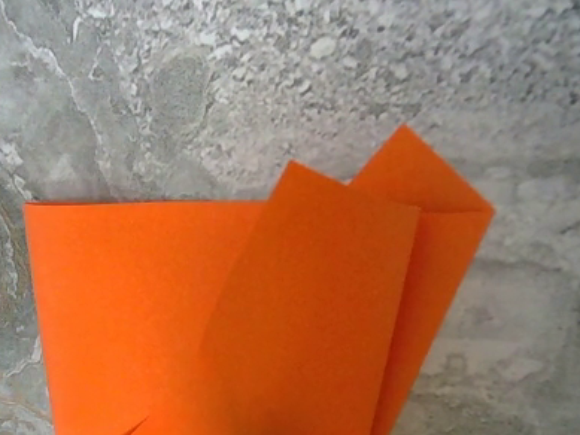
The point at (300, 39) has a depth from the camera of 7.8 centimetres.
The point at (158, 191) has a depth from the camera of 9.2 centimetres.
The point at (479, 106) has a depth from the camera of 7.0 centimetres.
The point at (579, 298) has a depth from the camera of 6.8 centimetres.
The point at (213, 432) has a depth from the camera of 9.3 centimetres.
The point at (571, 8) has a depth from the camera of 6.5 centimetres.
